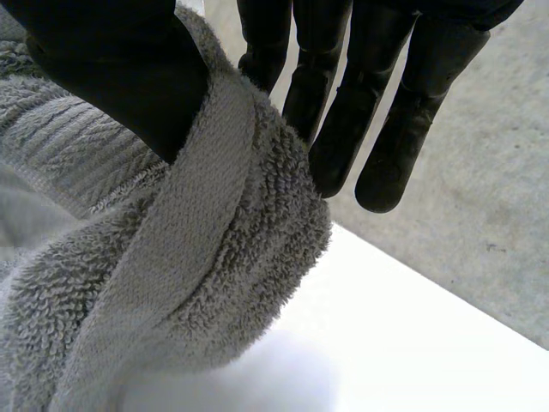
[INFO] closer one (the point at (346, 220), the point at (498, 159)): the point at (498, 159)
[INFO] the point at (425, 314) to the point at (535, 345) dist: 21.1 cm
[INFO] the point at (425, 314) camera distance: 50.3 cm
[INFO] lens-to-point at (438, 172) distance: 57.9 cm
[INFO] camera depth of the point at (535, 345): 54.3 cm
